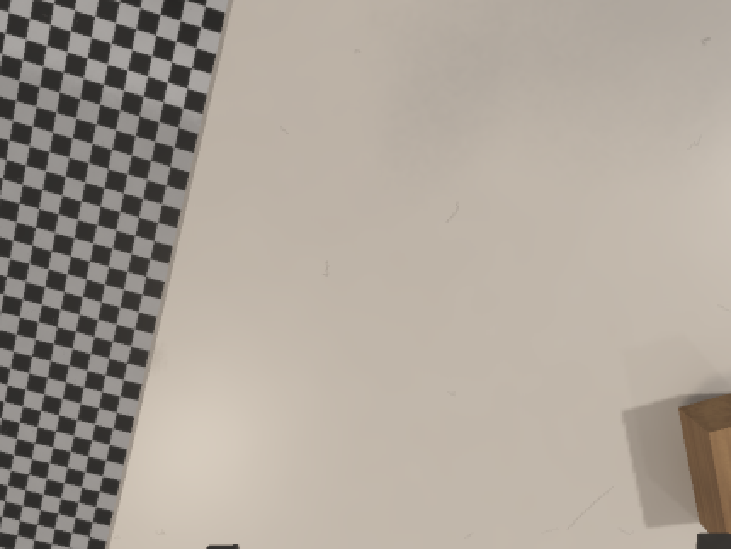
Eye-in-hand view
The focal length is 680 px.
Q: How far does the camera sit from pixel (689, 408)? Roughly is fine. Spell it out.
A: twenty-four centimetres
Q: How far does pixel (592, 50) lie from the point of view of this shot? Roughly is fine. Spell it out.
A: twenty-two centimetres
Q: What's the camera's distance to pixel (500, 128)? Roughly is fine. Spell it out.
A: twenty-two centimetres
Q: From the camera, how far is pixel (636, 296)? Roughly is fine. Spell it out.
A: twenty-three centimetres
Q: How far away from the viewer does pixel (300, 233) sit? Roughly is fine. Spell it out.
A: twenty-three centimetres
Q: Using depth, how far is pixel (592, 50) from pixel (689, 408)? Roughly is fine. Spell it out.
A: thirteen centimetres
Q: Guess how far pixel (436, 39) is from the lens. Roughly is fine. Spell it out.
A: twenty-two centimetres
